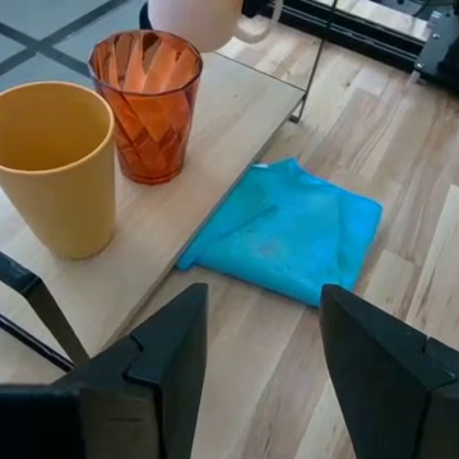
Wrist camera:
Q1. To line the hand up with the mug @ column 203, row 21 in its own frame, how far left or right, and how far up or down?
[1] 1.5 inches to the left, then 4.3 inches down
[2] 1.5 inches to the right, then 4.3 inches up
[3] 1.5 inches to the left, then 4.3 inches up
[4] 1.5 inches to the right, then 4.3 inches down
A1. [3] 1.5 inches to the left, then 4.3 inches up

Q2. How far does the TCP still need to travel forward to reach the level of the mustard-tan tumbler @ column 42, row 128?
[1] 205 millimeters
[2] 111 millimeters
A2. [1] 205 millimeters

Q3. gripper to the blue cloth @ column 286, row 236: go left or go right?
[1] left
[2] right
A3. [2] right

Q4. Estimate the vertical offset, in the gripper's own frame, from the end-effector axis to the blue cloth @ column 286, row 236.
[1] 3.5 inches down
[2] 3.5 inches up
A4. [1] 3.5 inches down

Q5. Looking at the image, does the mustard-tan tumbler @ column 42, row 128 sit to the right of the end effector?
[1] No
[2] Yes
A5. [1] No

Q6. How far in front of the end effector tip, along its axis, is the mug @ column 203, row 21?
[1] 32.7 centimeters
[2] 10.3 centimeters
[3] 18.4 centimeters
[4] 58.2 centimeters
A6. [1] 32.7 centimeters

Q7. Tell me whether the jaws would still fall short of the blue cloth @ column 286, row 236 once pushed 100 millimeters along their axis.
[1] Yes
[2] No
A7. [1] Yes

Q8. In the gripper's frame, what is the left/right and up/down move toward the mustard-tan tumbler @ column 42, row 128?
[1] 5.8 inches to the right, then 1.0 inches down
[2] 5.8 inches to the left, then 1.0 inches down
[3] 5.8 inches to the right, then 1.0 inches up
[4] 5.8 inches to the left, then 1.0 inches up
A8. [4] 5.8 inches to the left, then 1.0 inches up

